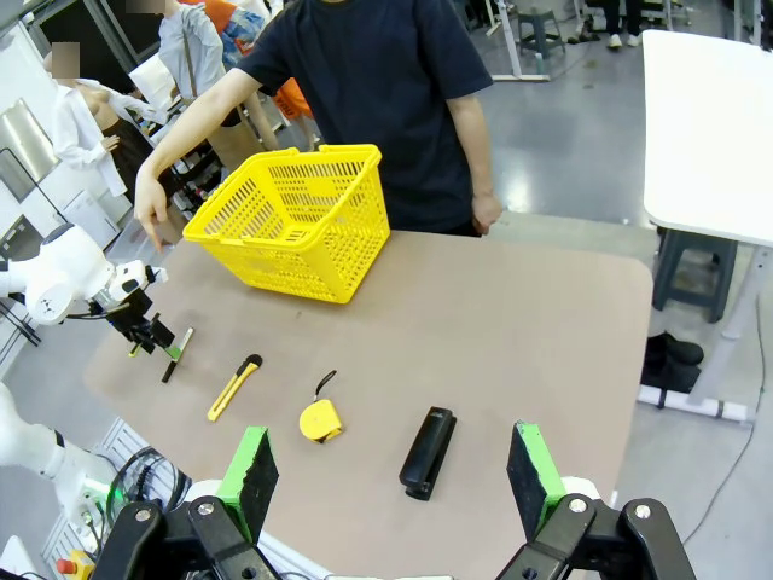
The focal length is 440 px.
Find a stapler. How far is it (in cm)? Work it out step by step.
Pixel: (428, 451)
Opposite edges: (410, 497), (442, 408)
Size in pixels = √((442 - 410)² + (497 - 408)²) = 95 px
Physical size ≈ 12.2 cm
Depth = focal length × physical size / size in pixels = 440 × 12.2 / 95 = 56.5 cm
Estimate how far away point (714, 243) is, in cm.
121.3
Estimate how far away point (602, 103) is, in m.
2.595
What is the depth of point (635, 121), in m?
2.364
